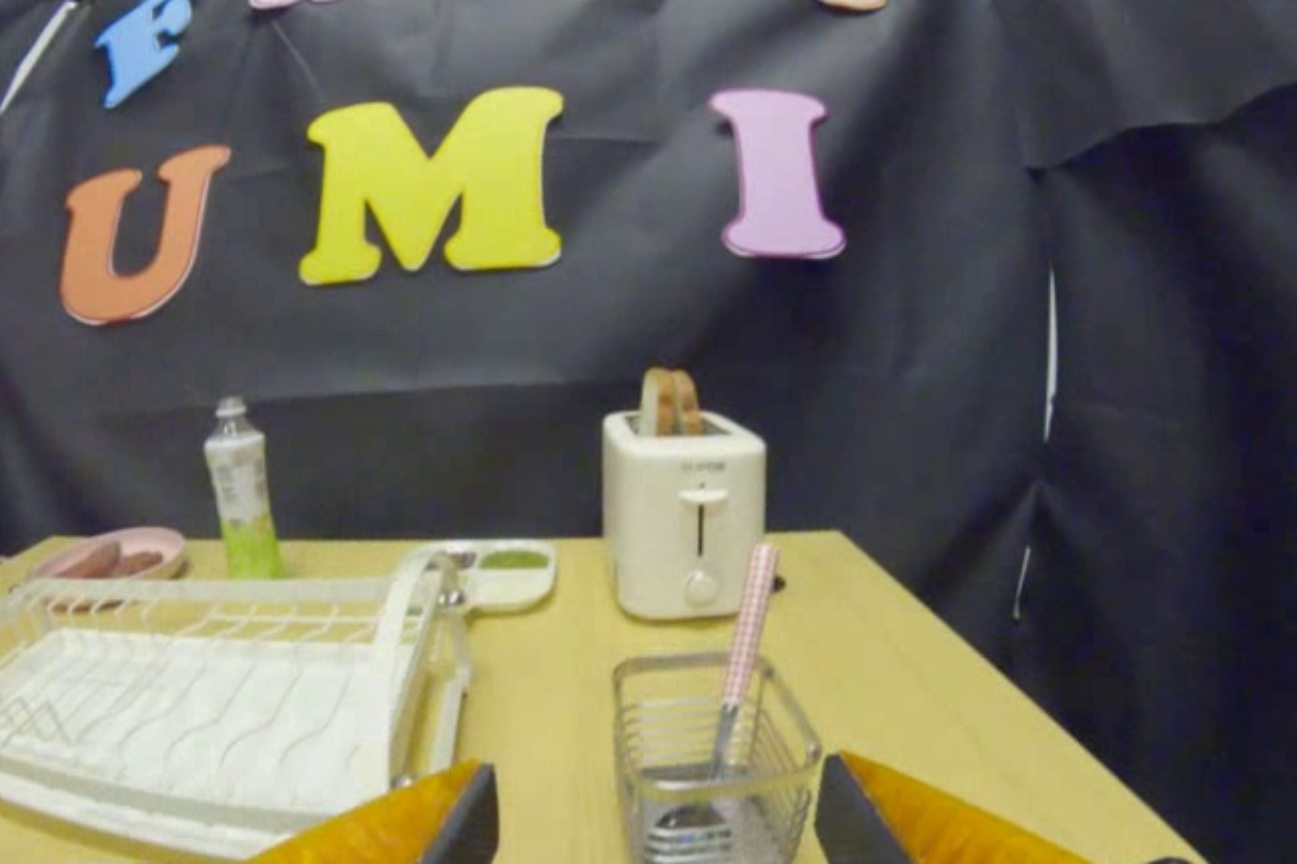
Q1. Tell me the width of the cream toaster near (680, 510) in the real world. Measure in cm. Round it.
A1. 13 cm

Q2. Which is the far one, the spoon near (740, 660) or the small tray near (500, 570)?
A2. The small tray

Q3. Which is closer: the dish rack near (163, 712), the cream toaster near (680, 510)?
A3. The dish rack

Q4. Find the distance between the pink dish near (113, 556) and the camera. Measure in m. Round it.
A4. 0.58 m

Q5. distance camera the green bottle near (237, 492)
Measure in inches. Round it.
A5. 21 in

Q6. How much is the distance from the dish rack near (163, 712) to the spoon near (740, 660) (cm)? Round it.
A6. 39 cm

